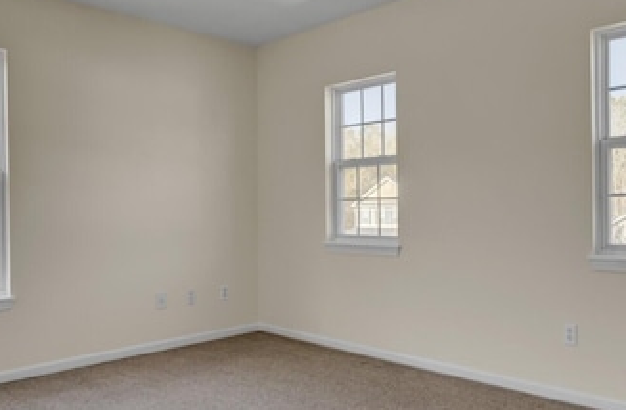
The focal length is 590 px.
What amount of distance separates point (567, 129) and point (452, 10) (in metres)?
1.20

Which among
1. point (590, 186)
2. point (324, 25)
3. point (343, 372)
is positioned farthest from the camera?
point (324, 25)

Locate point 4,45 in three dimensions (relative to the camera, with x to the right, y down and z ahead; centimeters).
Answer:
(-208, -108, 418)

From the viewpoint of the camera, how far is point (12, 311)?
4.17 meters

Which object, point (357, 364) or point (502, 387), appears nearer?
point (502, 387)

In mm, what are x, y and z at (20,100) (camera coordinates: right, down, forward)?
(-2017, -719, 4246)

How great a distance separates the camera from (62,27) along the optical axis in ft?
14.6

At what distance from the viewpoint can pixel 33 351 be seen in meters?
4.27

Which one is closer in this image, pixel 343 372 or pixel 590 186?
pixel 590 186

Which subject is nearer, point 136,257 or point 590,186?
point 590,186

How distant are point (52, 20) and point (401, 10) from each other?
2.52 meters

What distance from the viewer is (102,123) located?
15.3ft

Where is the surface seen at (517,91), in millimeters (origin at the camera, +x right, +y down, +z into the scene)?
(1300, -716, 3647)

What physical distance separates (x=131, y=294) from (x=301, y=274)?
142cm

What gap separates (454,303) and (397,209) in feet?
2.79

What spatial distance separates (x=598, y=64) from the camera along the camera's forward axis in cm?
335

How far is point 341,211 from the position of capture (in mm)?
4982

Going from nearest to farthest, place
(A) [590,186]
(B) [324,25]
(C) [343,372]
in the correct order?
(A) [590,186]
(C) [343,372]
(B) [324,25]

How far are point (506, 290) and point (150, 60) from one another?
334 centimetres

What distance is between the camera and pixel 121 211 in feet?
15.6

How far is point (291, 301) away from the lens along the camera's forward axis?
530 cm

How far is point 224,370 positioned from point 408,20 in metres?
2.89

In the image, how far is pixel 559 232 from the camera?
3.43m
